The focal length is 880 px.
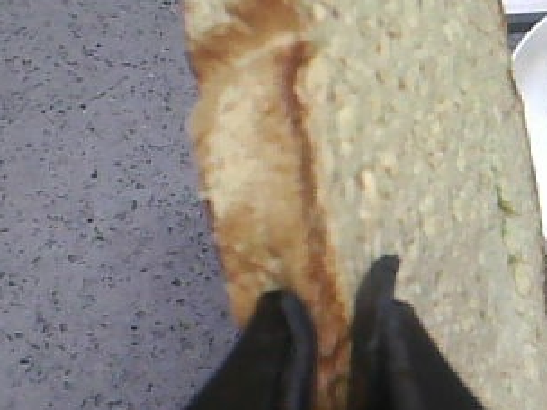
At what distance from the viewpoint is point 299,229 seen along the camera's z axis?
0.116 meters

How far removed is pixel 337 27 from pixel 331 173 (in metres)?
0.022

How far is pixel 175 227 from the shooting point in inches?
13.09

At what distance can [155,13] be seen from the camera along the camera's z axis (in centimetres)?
38.7

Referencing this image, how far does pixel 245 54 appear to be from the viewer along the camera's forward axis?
12.1cm

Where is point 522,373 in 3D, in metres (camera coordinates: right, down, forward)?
(0.049, 0.033, 0.171)

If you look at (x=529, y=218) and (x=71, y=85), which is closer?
(x=529, y=218)

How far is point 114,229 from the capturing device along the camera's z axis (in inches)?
12.99

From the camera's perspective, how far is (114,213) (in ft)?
1.094

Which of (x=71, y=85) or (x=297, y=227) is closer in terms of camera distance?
(x=297, y=227)

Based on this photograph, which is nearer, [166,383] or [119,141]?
[166,383]

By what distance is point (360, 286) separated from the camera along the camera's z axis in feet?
0.395

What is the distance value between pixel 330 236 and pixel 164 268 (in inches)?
8.39

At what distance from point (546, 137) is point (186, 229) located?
154 millimetres

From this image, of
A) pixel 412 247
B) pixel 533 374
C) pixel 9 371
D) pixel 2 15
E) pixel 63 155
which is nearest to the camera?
pixel 412 247

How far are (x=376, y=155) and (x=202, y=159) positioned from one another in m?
0.026

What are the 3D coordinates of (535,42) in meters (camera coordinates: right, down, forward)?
(0.114, -0.071, 0.375)

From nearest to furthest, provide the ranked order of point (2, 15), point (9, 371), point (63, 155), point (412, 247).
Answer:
point (412, 247) → point (9, 371) → point (63, 155) → point (2, 15)

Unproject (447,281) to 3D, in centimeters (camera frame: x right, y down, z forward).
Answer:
(2.9, 1.3, 14.7)

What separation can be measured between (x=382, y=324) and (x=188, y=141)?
255mm

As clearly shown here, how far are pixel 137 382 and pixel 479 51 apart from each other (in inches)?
7.06

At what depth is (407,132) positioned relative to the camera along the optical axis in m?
0.140

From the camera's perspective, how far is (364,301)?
0.117m
